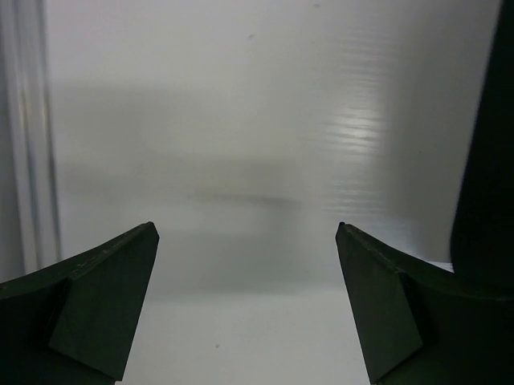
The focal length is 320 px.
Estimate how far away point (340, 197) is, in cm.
19.6
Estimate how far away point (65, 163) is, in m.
0.200
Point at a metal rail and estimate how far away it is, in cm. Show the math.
Pixel: (28, 136)
Edges: (11, 136), (51, 134)
Apparent size = sqrt((51 - 11)**2 + (136 - 134)**2) = 40 px
Actual size ~ 2.7 cm
Distance = focal length * actual size / apparent size = 320 * 2.7 / 40 = 21.6 cm
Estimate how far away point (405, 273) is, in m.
0.086
